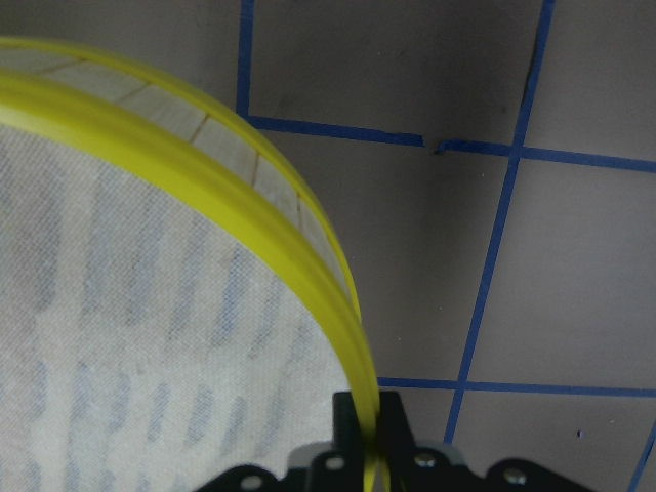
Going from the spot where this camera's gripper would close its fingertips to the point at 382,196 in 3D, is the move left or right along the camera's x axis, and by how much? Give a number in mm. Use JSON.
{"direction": "right", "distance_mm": 32}

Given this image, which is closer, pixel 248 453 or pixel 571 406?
pixel 248 453

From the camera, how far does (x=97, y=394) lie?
19.5cm

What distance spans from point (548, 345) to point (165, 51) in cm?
44.7

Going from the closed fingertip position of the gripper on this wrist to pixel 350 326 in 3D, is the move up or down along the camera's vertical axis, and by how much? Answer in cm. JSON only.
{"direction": "up", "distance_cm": 3.6}

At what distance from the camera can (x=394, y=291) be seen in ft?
1.47

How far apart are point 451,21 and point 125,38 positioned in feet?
0.83

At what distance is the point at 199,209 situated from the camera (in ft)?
0.37

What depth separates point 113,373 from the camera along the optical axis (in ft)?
0.63

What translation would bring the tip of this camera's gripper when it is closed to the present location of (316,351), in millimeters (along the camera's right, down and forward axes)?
(-17, -20, 16)

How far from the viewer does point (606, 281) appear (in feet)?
1.52

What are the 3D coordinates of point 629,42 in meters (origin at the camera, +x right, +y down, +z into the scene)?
(0.248, -0.168, 0.395)

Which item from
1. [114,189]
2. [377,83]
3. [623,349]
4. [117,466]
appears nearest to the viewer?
[114,189]

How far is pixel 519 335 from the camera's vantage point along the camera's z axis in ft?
1.56

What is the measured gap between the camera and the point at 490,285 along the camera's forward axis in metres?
0.46

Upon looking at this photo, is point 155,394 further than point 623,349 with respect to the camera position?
No

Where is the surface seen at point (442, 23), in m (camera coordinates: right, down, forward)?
(0.086, -0.176, 0.378)

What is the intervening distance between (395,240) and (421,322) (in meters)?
0.09

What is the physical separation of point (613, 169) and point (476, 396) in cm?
25.8

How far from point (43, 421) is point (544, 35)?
0.43 metres

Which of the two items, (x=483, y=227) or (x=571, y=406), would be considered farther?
(x=571, y=406)

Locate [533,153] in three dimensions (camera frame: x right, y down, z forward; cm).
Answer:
(17.6, -7.9, 41.8)

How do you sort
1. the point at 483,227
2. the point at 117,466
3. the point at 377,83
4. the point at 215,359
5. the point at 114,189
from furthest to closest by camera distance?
the point at 483,227, the point at 377,83, the point at 117,466, the point at 215,359, the point at 114,189

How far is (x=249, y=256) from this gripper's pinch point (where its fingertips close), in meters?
0.07

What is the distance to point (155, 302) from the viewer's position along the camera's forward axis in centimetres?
17.6

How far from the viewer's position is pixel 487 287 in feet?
1.49

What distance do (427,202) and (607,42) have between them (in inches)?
7.78
